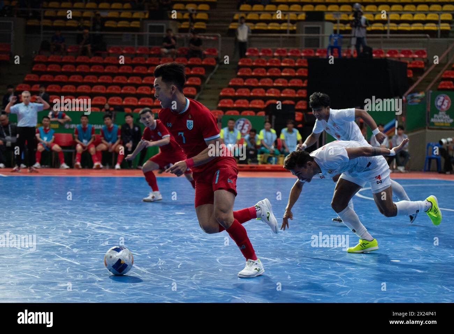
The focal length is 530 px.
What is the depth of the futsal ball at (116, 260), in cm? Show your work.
Endpoints: (118, 245), (119, 275)
Actual size ≈ 27.1 cm
Apparent size = √((119 − 118)² + (275 − 245)²) = 30 px
Depth = focal length × actual size ÷ apparent size = 530 × 27.1 ÷ 30 = 478.8 cm
